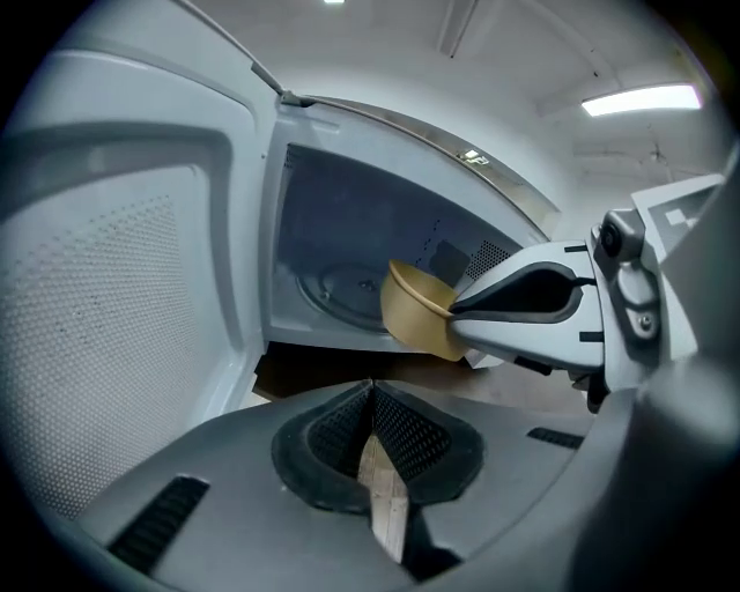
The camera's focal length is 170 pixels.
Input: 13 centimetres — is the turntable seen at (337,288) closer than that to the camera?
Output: No.
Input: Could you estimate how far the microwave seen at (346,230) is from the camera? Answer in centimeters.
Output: Around 36.5 centimetres.
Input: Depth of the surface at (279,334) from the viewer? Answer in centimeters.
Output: Around 18.9 centimetres.
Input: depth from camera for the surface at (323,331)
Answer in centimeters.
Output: Around 20.3 centimetres.
